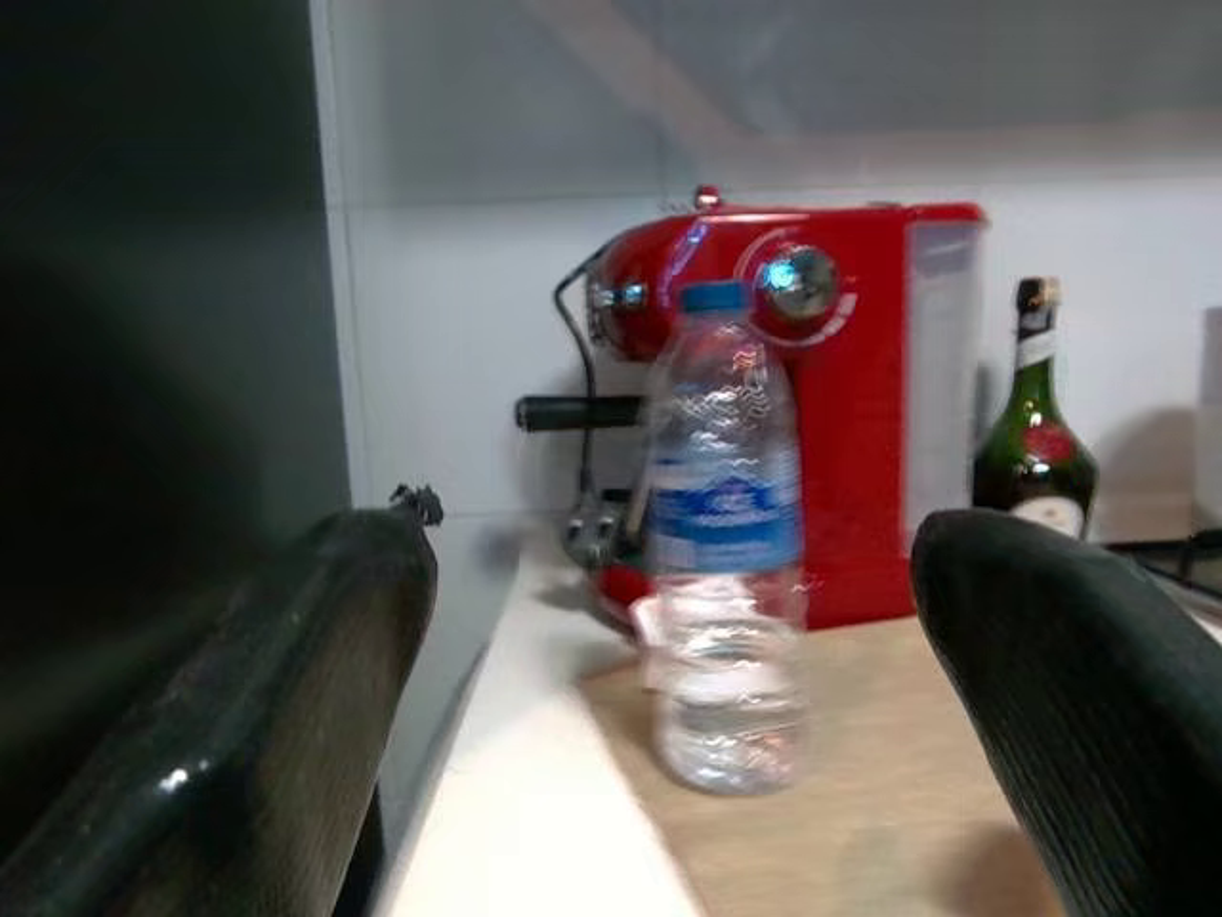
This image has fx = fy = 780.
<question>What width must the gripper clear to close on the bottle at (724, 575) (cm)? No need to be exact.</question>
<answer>approximately 6 cm</answer>
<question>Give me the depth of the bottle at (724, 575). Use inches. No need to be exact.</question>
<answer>approximately 12 in</answer>
